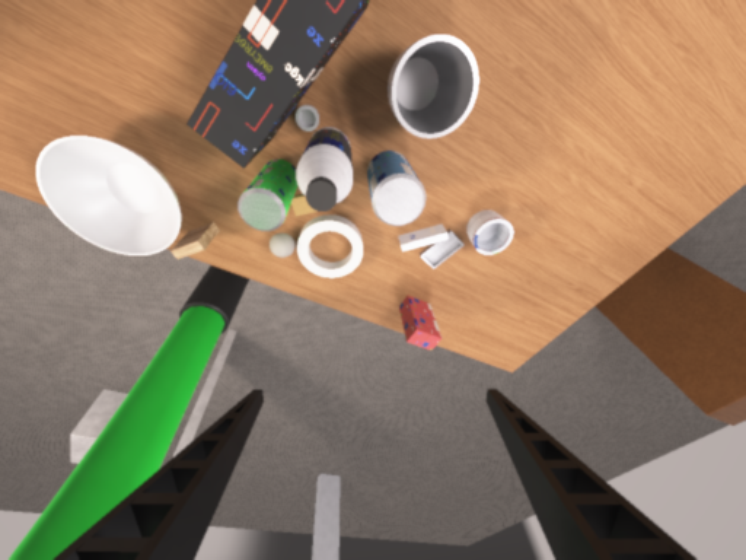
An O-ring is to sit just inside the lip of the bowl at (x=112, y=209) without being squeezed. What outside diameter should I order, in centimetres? 15.9
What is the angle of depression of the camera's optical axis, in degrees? 54
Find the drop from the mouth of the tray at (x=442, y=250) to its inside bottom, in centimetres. 0.8
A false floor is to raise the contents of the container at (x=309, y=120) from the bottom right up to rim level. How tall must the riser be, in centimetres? 1.6
